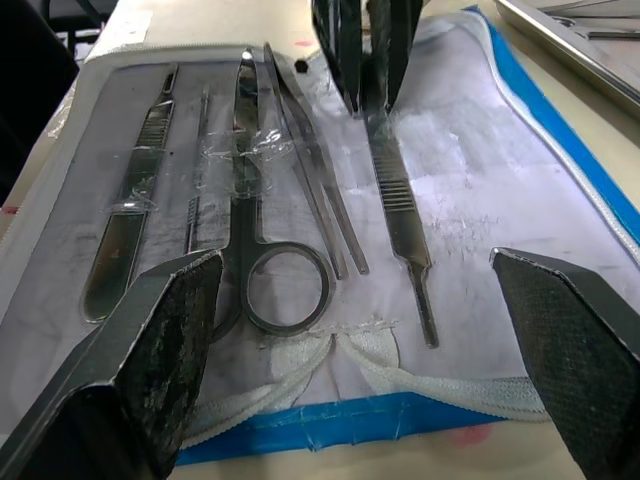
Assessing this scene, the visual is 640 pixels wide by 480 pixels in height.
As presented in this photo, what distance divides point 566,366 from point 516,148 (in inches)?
3.47

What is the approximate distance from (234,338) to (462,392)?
0.05 m

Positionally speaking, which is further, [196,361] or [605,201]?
[605,201]

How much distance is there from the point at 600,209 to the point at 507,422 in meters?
0.07

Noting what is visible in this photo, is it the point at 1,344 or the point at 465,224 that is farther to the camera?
the point at 465,224

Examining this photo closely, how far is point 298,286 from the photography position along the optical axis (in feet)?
0.34

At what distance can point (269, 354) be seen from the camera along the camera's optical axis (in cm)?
9.1

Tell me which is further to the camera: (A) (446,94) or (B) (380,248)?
(A) (446,94)

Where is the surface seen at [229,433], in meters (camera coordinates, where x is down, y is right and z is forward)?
(0.041, -0.019, 0.081)

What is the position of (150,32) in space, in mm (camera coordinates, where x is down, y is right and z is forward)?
(-124, -104, 237)

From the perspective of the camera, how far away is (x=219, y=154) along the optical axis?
139 millimetres

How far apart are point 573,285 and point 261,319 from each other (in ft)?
0.22

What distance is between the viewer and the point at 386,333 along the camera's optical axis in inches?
3.68

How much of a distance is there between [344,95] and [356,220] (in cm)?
5.7

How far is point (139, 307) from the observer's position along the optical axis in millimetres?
65

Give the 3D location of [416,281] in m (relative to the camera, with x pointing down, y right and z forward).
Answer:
(0.012, 0.025, 0.103)

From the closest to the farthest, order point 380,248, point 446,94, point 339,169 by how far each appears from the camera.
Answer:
point 380,248 < point 339,169 < point 446,94

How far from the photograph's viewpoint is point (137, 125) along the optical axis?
0.15 metres

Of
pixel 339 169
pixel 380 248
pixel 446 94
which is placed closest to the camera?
pixel 380 248

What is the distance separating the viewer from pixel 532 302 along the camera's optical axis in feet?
0.26

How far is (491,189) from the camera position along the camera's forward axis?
0.12 meters

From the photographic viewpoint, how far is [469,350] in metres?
0.09

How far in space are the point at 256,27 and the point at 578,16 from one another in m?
0.18
